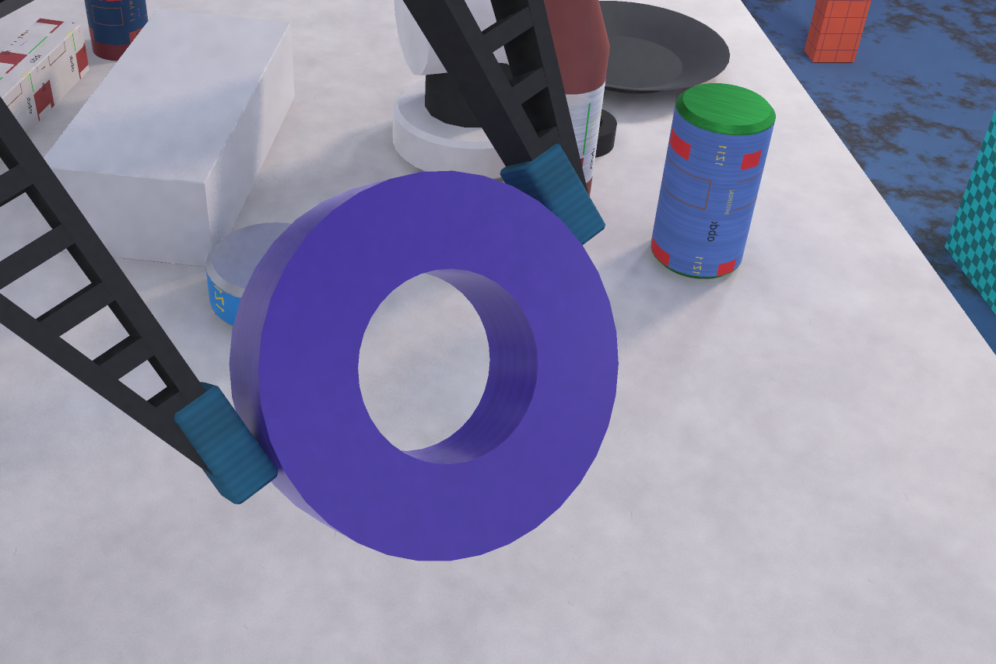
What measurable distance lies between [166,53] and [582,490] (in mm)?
485

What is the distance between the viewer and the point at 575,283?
0.203 meters

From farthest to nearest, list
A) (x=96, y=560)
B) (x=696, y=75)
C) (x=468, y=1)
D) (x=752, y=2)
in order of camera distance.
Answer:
(x=752, y=2) → (x=696, y=75) → (x=468, y=1) → (x=96, y=560)

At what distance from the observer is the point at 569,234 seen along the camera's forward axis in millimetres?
202

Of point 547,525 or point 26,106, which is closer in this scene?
point 547,525

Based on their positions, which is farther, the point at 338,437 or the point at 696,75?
the point at 696,75

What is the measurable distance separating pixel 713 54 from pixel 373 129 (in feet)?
1.087

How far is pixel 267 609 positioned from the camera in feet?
1.924

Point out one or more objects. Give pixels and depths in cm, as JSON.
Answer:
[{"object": "box", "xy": [177, 134], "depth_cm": 80.6}, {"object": "can", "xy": [711, 179], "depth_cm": 77.6}]

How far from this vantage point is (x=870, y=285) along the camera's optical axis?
2.748 ft

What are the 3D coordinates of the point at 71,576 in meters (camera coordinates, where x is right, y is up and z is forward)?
(-0.215, -0.123, 0.595)

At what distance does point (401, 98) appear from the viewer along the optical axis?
3.069 feet

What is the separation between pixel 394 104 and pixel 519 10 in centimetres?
74.3

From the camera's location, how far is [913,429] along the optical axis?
0.722 meters

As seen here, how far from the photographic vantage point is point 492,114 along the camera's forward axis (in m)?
0.204

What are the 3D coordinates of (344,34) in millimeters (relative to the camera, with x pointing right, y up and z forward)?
(-143, 277, 1098)

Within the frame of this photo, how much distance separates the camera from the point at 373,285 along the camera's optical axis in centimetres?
18.7

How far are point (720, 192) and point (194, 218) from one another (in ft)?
1.141
